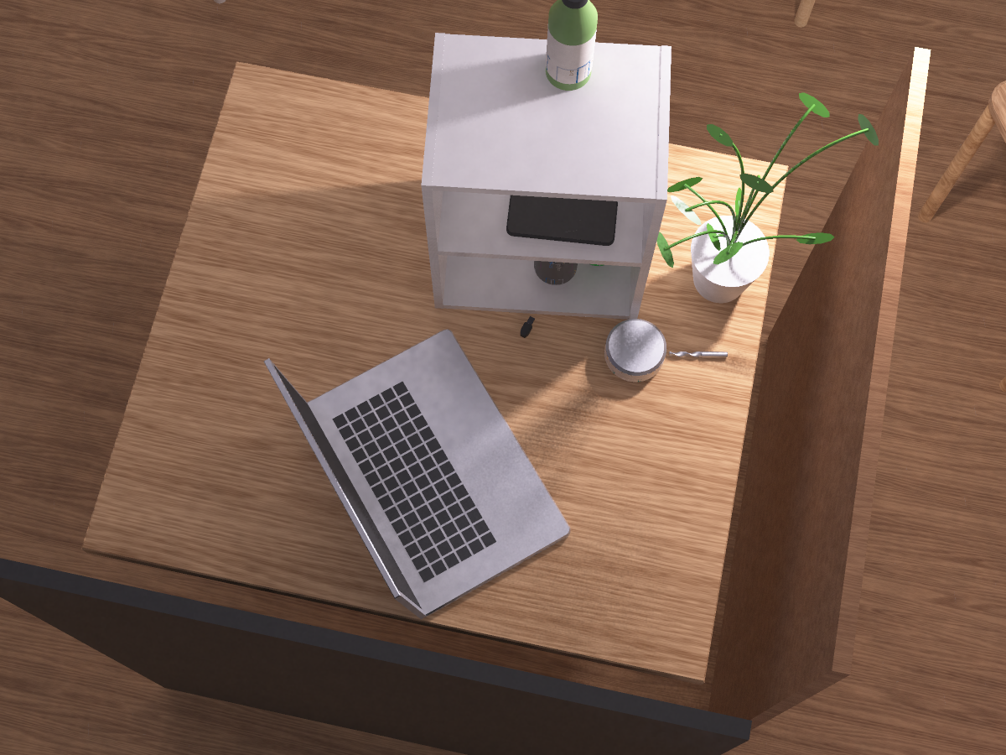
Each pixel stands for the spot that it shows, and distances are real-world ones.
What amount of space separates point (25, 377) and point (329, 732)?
903mm

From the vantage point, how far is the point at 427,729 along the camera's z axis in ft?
7.04

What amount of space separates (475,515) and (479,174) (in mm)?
488

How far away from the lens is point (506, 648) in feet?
8.29

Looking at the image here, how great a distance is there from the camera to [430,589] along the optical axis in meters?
1.86

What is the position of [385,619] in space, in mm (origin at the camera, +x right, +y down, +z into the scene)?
(-214, 439, 2541)

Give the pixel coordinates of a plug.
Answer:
(526,327)

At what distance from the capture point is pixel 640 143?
166.7 centimetres

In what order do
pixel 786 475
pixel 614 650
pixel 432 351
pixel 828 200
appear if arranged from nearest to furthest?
1. pixel 614 650
2. pixel 432 351
3. pixel 786 475
4. pixel 828 200

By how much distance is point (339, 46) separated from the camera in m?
2.94

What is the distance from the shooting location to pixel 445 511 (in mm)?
1893

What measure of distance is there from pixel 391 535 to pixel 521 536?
174mm

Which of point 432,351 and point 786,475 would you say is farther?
point 786,475

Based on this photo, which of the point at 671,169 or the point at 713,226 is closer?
the point at 713,226

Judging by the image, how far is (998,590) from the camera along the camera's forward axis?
2.56 meters

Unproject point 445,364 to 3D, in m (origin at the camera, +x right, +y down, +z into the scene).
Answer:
(-0.081, -0.018, 1.964)

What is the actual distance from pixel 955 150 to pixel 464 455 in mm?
1473

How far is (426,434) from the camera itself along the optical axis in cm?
192.9
